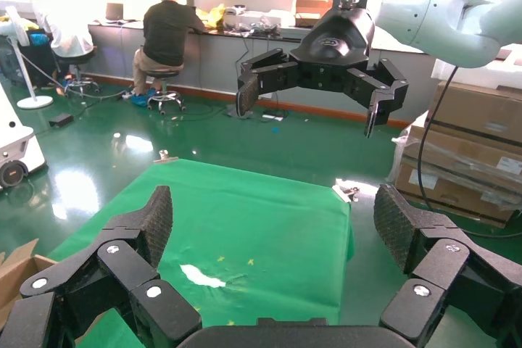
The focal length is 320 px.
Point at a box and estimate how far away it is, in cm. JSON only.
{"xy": [508, 119], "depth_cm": 156.6}
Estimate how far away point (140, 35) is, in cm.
330.8
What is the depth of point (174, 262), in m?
0.636
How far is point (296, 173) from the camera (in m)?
2.250
